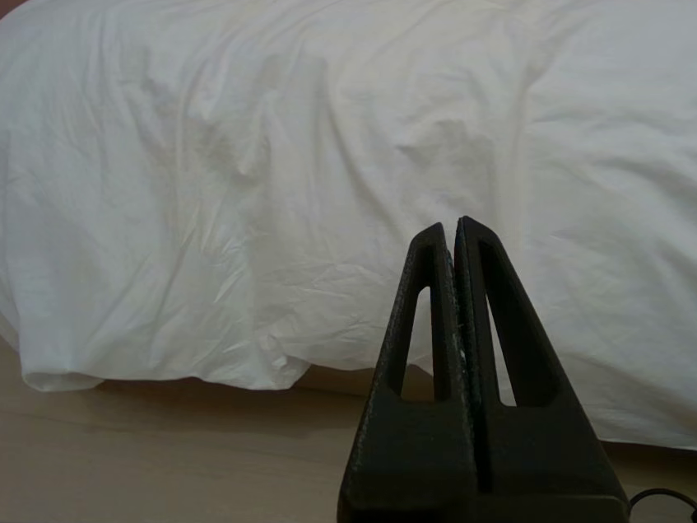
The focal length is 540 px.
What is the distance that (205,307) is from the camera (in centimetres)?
62.6

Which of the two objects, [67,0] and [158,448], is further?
[158,448]

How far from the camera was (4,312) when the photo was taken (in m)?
0.758

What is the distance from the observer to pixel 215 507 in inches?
31.50

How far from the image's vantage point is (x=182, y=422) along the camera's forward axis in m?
0.923

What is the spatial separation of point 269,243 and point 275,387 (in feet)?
0.619

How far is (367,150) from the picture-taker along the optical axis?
503 millimetres

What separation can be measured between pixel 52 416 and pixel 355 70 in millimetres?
820

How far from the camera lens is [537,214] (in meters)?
0.484

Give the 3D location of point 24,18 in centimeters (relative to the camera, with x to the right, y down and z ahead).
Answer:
(-40.3, -30.4, 71.3)

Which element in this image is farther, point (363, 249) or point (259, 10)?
point (259, 10)

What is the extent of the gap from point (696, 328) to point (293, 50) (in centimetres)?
47.6

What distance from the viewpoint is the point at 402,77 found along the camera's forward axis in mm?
510

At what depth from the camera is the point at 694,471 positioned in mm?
716

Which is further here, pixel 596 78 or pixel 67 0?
pixel 67 0

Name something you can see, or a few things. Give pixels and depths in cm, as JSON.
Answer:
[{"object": "hanging duvet", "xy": [404, 124], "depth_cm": 49.7}]

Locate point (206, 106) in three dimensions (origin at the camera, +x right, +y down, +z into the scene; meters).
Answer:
(-0.145, -0.160, 0.573)

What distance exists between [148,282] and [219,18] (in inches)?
12.01
